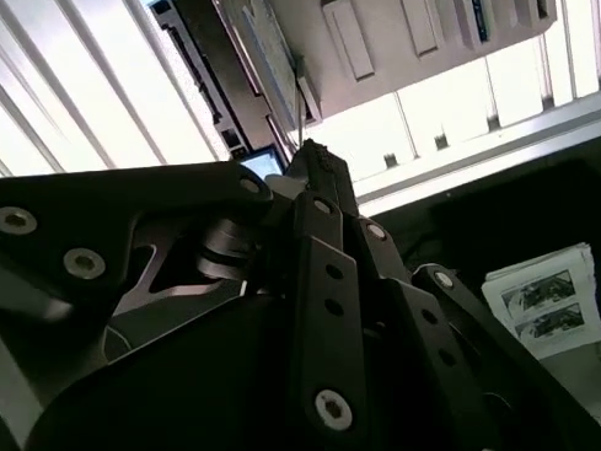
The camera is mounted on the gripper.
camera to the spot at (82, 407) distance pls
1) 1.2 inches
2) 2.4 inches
2
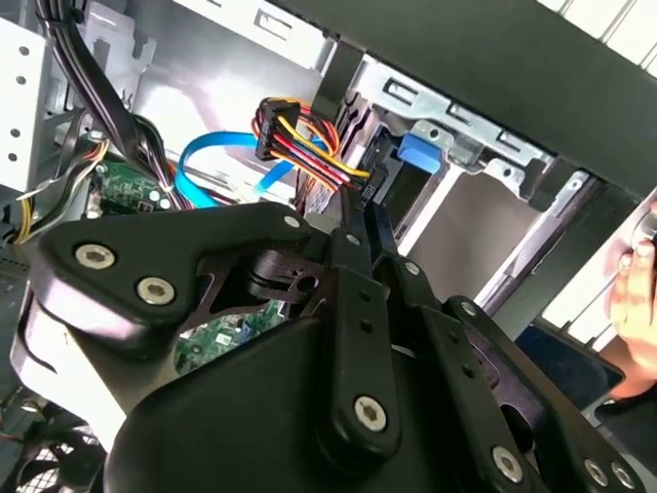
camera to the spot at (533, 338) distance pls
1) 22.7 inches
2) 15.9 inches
2
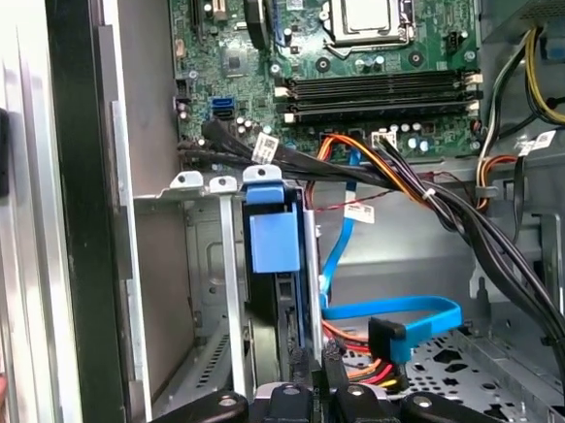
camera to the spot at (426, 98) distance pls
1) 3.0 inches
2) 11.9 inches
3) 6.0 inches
2
